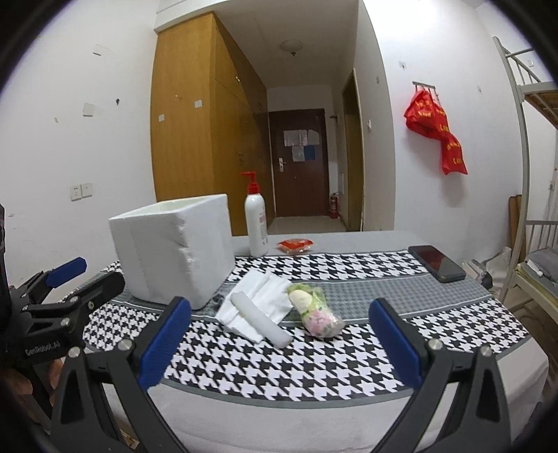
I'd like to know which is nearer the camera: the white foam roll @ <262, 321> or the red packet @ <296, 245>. white foam roll
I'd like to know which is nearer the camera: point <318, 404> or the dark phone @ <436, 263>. point <318, 404>
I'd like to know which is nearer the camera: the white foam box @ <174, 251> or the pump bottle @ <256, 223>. white foam box
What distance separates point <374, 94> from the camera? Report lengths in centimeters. 128.6
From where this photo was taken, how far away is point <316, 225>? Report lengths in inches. 134.4
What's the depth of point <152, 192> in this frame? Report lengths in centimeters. 152.5
